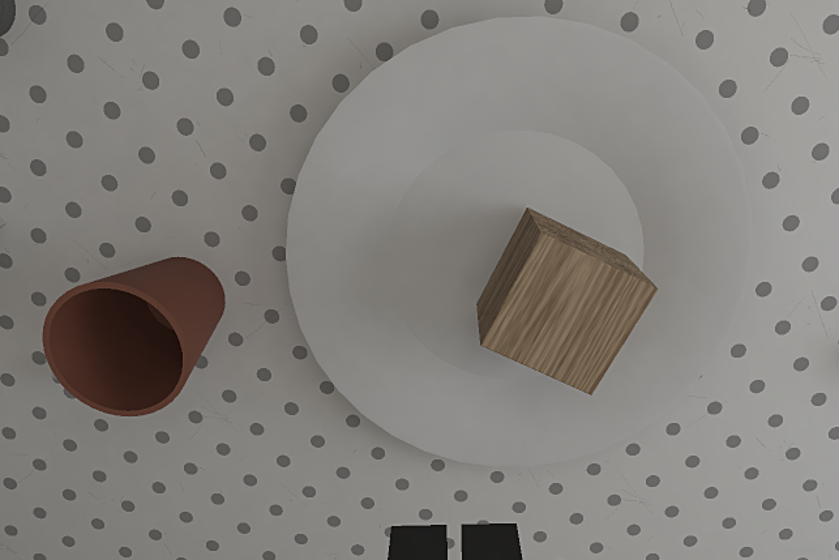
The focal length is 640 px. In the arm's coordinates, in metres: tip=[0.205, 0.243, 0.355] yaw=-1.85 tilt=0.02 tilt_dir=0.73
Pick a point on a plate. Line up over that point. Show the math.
Plate: pixel (456, 202)
Going straight down, the gripper lands at: (455, 193)
Offset right in the picture ≈ 0.000 m
Offset up in the picture ≈ -0.005 m
Picture right, in the arm's axes = (cos(yaw), sin(yaw)) = (cos(-1.85), sin(-1.85)) = (-0.276, -0.961)
Picture up, in the arm's axes = (-sin(yaw), cos(yaw)) = (0.961, -0.276)
Move = offset right × picture right + offset up × picture up = 0.000 × (-0.276, -0.961) + (-0.005) × (0.961, -0.276) = (-0.005, 0.001) m
Target = tip + move = (0.205, 0.243) + (-0.005, 0.001) = (0.200, 0.244) m
Length of the move = √((-0.005)² + 0.001²) = 0.005 m
Lined up before the move (within 0.02 m)? 0.005 < 0.02, so yes
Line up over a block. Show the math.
Block: pixel (561, 302)
Going straight down, the gripper lands at: (455, 193)
Offset right in the picture ≈ 0.047 m
Offset up in the picture ≈ -0.040 m
Picture right, in the arm's axes = (cos(yaw), sin(yaw)) = (cos(-1.85), sin(-1.85)) = (-0.276, -0.961)
Picture up, in the arm's axes = (-sin(yaw), cos(yaw)) = (0.961, -0.276)
Move = offset right × picture right + offset up × picture up = 0.047 × (-0.276, -0.961) + (-0.040) × (0.961, -0.276) = (-0.051, -0.034) m
Target = tip + move = (0.205, 0.243) + (-0.051, -0.034) = (0.154, 0.209) m
Length of the move = √((-0.051)² + (-0.034)²) = 0.061 m
Lined up before the move (within 0.02 m)? 0.061 ≥ 0.02, so no
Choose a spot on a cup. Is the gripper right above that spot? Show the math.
Cup: pixel (132, 337)
Going straight down, the gripper lands at: (455, 193)
Offset right in the picture ≈ -0.172 m
Offset up in the picture ≈ -0.068 m
Picture right, in the arm's axes = (cos(yaw), sin(yaw)) = (cos(-1.85), sin(-1.85)) = (-0.276, -0.961)
Picture up, in the arm's axes = (-sin(yaw), cos(yaw)) = (0.961, -0.276)
Move = offset right × picture right + offset up × picture up = -0.172 × (-0.276, -0.961) + (-0.068) × (0.961, -0.276) = (-0.018, 0.184) m
Target = tip + move = (0.205, 0.243) + (-0.018, 0.184) = (0.187, 0.427) m
Length of the move = √((-0.018)² + 0.184²) = 0.185 m
Lined up (within 0.02 m)? 0.185 ≥ 0.02, so no
